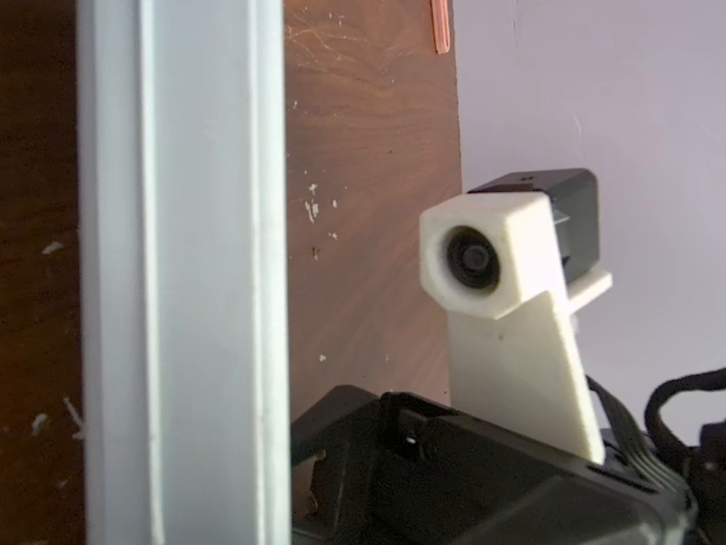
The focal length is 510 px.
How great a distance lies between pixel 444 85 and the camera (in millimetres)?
544

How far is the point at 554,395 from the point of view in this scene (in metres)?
0.171

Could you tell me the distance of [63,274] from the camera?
104 millimetres

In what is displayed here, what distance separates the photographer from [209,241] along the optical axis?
0.219 ft

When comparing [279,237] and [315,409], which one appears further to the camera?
[315,409]

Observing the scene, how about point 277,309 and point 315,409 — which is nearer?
point 277,309

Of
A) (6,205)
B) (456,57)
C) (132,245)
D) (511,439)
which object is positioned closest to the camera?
(132,245)

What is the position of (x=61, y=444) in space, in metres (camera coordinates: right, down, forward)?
(-0.070, 0.038, 0.103)

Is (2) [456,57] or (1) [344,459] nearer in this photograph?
(1) [344,459]

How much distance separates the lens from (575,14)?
23.09 inches

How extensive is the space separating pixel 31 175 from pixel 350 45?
0.237 meters

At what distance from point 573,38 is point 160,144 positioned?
60.9 cm

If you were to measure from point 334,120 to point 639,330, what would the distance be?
0.507 meters

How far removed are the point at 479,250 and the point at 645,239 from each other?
533mm

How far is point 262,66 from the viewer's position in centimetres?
6.8

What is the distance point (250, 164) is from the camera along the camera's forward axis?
6.8 cm

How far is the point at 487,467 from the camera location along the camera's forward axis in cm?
17.2

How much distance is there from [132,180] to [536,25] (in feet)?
2.000

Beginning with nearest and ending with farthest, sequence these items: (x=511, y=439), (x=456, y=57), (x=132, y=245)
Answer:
(x=132, y=245) < (x=511, y=439) < (x=456, y=57)

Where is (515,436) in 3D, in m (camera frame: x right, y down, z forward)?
(0.045, 0.049, 0.179)

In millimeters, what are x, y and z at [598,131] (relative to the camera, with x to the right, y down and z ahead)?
(229, -136, 612)

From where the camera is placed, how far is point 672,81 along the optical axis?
1.931 feet

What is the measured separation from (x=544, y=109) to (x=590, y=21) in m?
0.083
